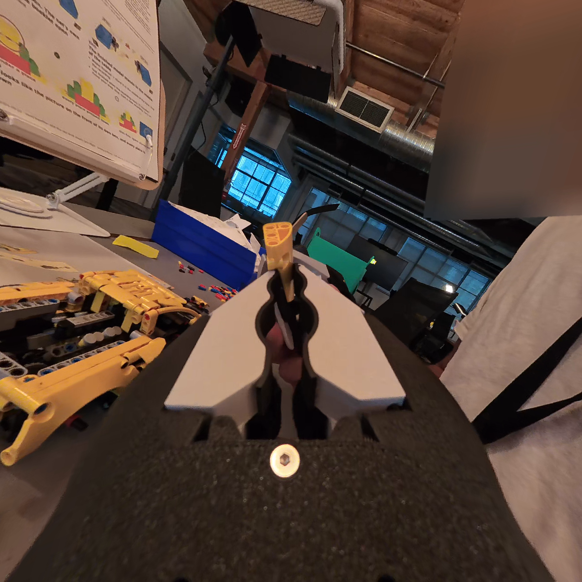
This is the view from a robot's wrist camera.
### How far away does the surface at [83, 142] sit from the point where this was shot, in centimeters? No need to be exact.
Roughly 36 centimeters.

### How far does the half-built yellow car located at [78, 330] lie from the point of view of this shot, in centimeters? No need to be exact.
Looks like 18 centimeters.

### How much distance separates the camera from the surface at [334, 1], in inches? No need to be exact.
Roughly 21 inches.

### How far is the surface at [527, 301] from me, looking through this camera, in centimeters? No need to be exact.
Around 24 centimeters.

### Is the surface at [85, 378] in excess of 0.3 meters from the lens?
No.

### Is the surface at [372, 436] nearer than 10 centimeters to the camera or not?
Yes.

